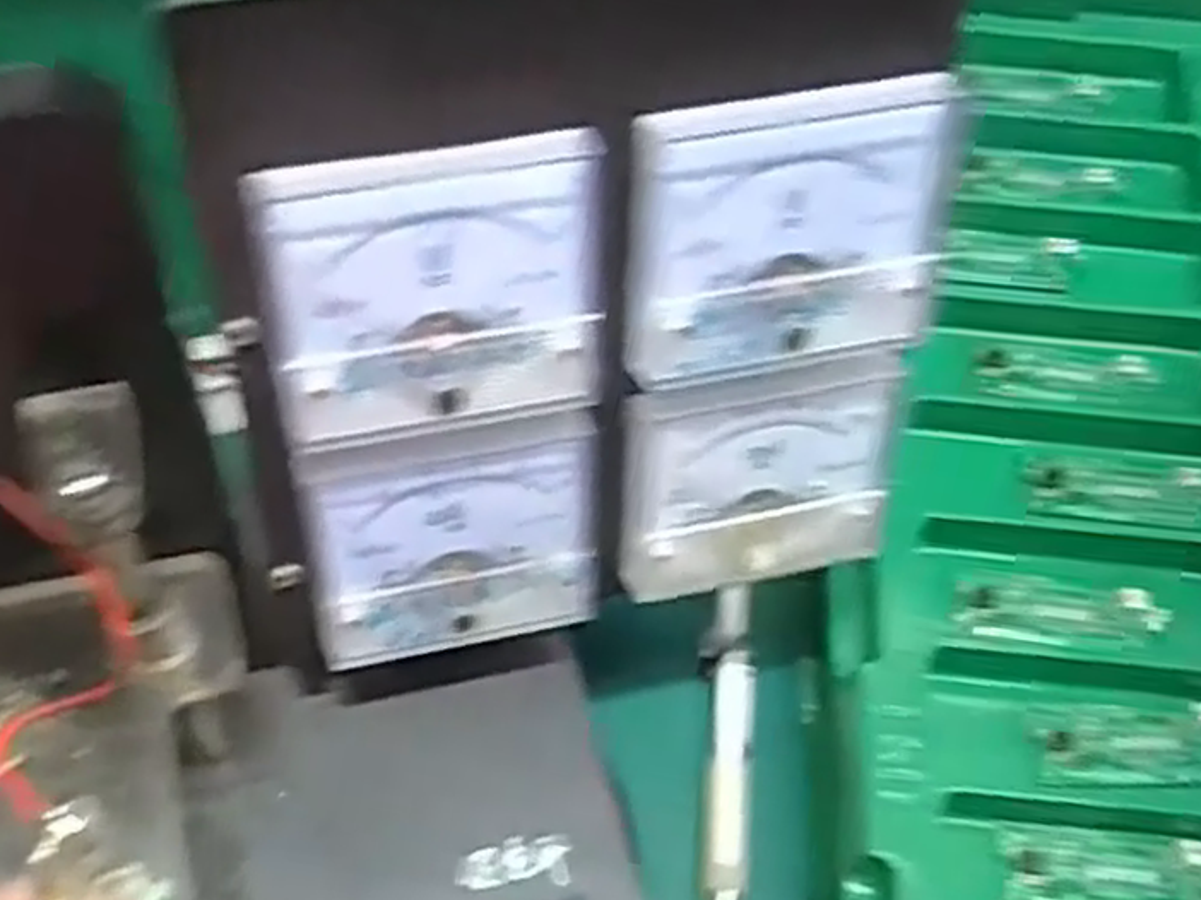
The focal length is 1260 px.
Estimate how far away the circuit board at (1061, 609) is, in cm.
36.5
